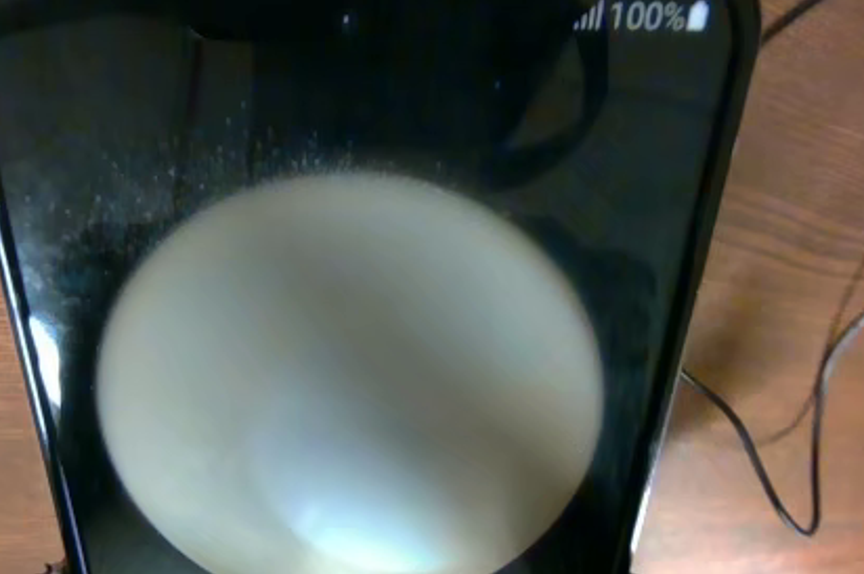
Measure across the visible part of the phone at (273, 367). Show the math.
Actual span ~ 7.3 cm
Edges: (24, 367), (678, 367)
Apparent span = 678 - 24 = 654 px
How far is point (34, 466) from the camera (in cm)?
26.3
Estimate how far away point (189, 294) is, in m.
0.071
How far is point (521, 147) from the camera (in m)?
0.067
